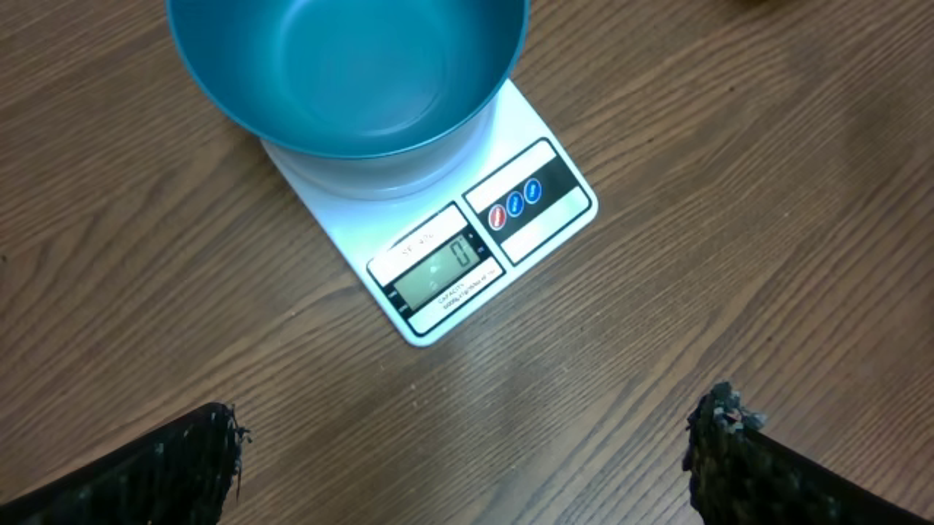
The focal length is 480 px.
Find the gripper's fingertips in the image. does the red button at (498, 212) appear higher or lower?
In the image, the red button at (498, 212) appears higher than the gripper's fingertips.
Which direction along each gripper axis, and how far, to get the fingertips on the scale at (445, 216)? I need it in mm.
Measured from the fingertips in the end effector's frame, the scale at (445, 216) lies 14 mm to the left, 30 mm down and 202 mm forward.
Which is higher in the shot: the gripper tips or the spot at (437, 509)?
The gripper tips are higher in the shot.
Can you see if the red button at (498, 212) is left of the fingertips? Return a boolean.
false
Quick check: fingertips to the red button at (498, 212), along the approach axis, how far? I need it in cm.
20.9 cm more.
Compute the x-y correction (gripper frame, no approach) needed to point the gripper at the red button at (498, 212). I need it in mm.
It's 19 mm to the right and 29 mm down in the gripper's frame.
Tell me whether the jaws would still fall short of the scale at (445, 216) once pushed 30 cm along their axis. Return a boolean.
false
